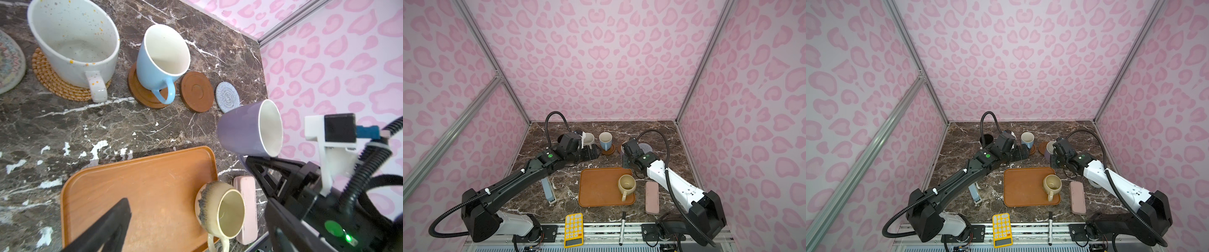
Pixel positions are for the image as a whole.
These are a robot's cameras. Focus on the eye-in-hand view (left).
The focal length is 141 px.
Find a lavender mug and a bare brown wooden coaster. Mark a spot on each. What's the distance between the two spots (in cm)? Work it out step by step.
Lavender mug: at (244, 128), depth ≈ 22.2 cm
Bare brown wooden coaster: at (197, 91), depth ≈ 39.1 cm
Gap in the image plane ≈ 11.8 cm
Depth gap = 39.1 - 22.2 = 16.9 cm
Straight-line distance = sqrt(gap in the image plane^2 + depth gap^2) = sqrt(11.8^2 + 16.9^2) = 20.6 cm
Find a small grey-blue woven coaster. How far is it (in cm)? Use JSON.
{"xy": [227, 97], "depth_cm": 45.9}
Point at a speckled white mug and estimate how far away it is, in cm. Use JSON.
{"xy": [74, 43], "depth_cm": 24.4}
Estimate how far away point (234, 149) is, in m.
0.25
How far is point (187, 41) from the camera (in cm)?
40.9
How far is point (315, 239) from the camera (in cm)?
6.2
